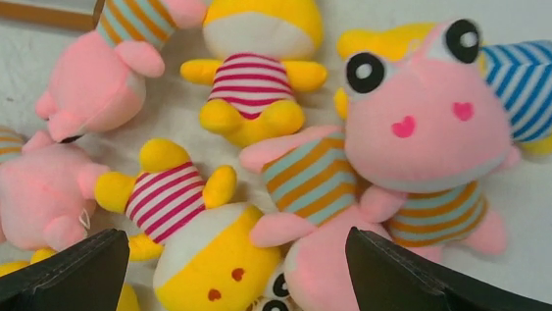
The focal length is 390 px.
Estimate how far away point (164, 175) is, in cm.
36.2
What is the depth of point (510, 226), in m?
0.36
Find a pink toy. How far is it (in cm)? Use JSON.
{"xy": [96, 88], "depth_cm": 36.9}
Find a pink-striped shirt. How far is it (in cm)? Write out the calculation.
Location: (251, 80)
Edge pixels: (215, 75), (292, 97)
Size in the image = √((292 - 215)² + (97 - 75)²) = 80 px
True size ≈ 8.0 cm
Depth = focal length × true size / size in the image = 390 × 8.0 / 80 = 39.0 cm
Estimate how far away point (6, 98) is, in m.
0.49
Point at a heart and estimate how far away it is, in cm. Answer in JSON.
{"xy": [403, 129], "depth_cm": 25.3}
